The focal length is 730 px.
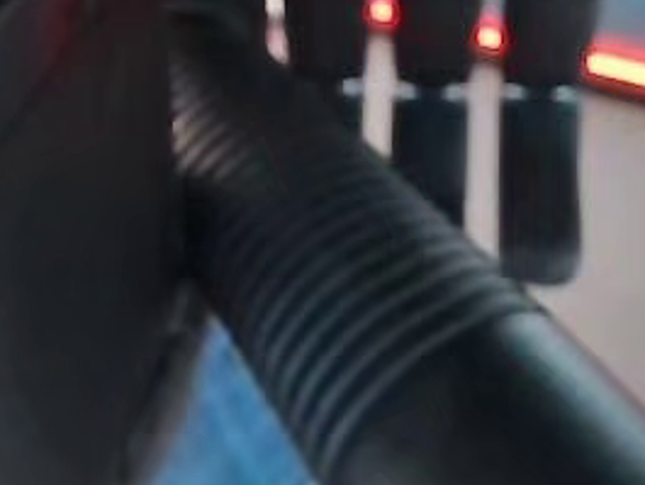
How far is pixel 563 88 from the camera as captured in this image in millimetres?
111

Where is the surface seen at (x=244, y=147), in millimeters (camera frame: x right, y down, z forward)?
(-8, -10, 79)

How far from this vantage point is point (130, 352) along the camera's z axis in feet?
0.246

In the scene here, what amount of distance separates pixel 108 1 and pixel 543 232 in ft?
0.258

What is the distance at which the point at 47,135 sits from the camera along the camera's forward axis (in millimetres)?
60

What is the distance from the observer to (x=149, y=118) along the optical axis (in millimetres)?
69

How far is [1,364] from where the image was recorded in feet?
0.214

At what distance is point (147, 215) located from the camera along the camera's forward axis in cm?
7.2

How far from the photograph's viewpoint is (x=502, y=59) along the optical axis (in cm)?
11.1

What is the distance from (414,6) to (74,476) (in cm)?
7.1

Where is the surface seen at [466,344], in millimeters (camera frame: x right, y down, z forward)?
(13, 9, 64)

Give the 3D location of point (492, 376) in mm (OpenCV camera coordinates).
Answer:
(14, 11, 62)

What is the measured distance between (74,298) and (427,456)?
0.112 feet

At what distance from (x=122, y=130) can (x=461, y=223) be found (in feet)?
0.185

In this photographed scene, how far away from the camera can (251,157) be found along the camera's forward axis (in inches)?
3.08

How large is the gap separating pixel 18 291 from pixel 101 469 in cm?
2.4

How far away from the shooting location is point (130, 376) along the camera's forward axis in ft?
0.249
